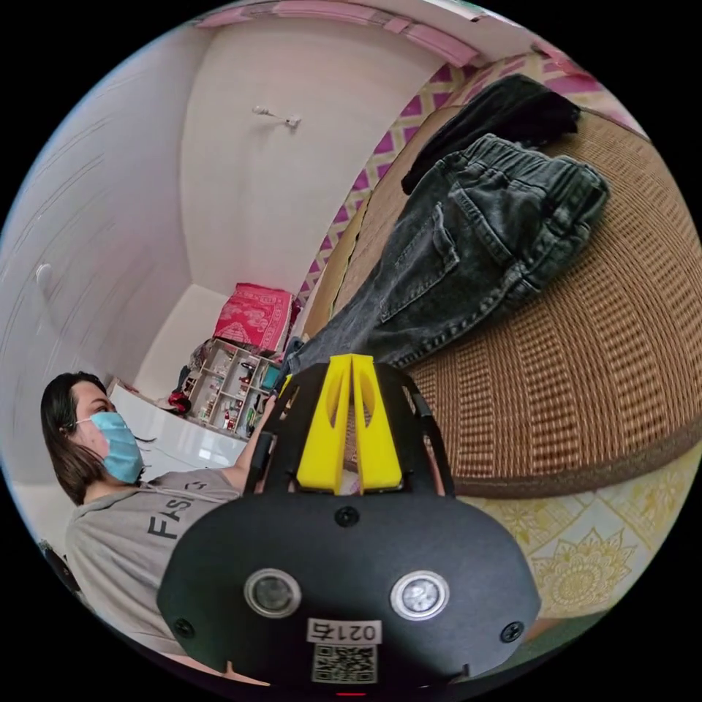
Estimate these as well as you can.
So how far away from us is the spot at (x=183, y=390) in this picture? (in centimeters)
218 centimeters
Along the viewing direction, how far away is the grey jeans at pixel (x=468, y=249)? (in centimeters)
19 centimeters
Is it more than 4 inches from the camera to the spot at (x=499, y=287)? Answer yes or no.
Yes
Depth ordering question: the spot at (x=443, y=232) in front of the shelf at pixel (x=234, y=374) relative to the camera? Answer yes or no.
Yes
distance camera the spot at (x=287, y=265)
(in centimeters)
236 centimeters
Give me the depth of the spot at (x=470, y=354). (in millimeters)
212 millimeters
